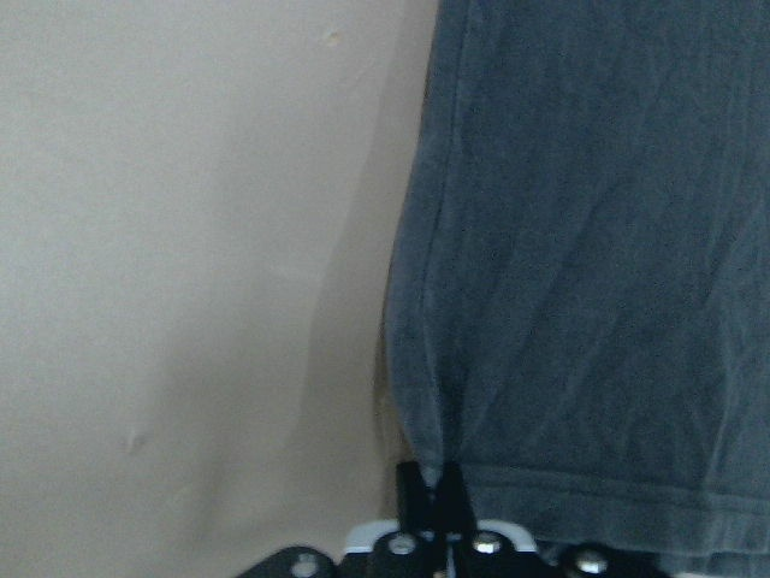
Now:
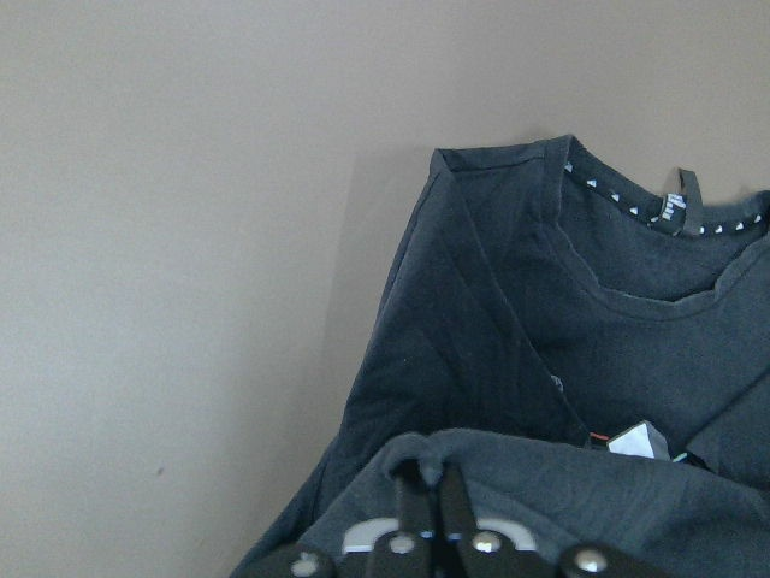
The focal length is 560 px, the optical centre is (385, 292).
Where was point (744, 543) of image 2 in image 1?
out of view
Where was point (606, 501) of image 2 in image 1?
out of view
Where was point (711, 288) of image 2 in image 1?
out of view
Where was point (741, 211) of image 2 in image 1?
out of view
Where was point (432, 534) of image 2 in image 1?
on the gripper
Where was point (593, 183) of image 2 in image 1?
out of view
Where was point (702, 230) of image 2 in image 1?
out of view
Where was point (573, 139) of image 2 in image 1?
out of view
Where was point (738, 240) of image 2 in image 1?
out of view
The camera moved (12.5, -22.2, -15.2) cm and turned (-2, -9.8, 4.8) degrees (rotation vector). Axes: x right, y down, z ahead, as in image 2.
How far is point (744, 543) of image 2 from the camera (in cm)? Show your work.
In image 1: out of view, so can't triangulate
Estimated depth ≈ 20.0 cm
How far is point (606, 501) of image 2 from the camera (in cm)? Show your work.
In image 1: out of view, so can't triangulate
Estimated depth ≈ 18.4 cm
